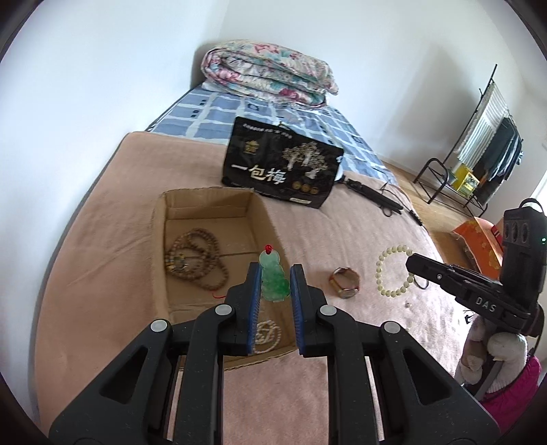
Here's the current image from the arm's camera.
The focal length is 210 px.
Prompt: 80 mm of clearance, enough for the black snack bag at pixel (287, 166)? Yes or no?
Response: No

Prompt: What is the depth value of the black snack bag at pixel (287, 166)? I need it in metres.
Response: About 0.422 m

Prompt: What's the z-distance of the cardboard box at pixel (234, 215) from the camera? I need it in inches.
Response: About 15.0 in

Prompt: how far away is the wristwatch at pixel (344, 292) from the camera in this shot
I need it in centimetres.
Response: About 32.8 cm

